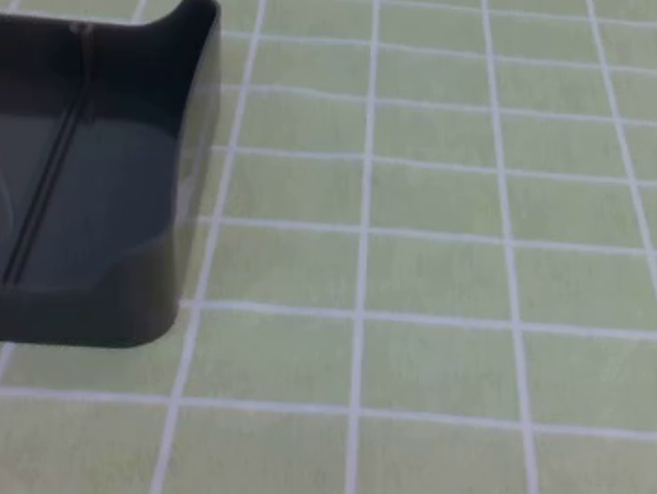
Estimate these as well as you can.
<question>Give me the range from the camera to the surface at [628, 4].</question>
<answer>51.2 centimeters or so.</answer>
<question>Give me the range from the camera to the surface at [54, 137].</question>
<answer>40.8 centimeters or so.</answer>
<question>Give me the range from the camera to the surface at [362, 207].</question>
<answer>39.1 centimeters or so.</answer>
